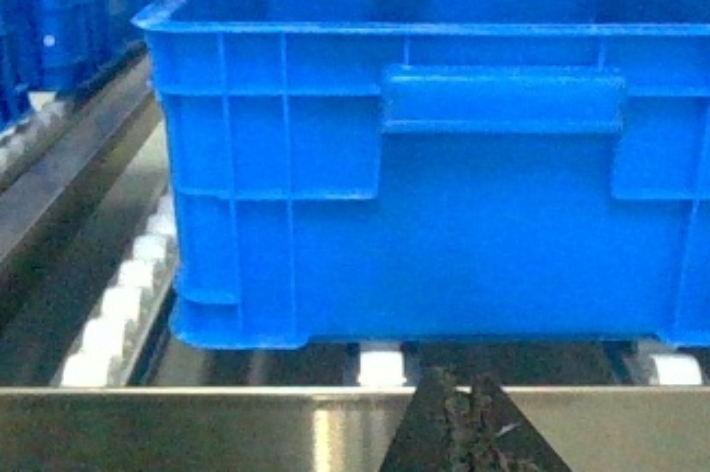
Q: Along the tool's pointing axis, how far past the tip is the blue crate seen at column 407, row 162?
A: 285 mm
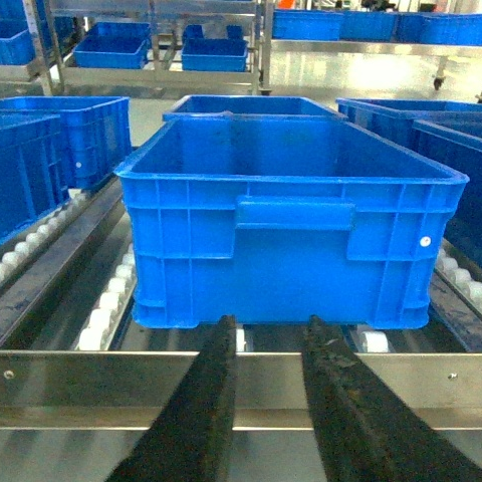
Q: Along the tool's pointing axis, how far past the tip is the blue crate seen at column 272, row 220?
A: 241 mm
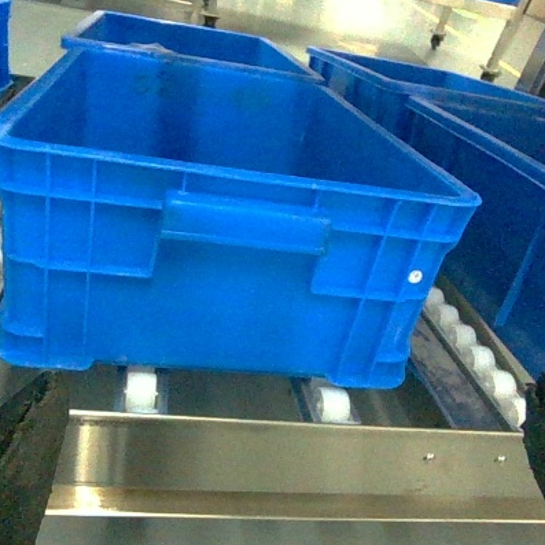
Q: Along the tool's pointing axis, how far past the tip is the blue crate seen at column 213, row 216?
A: 222 mm
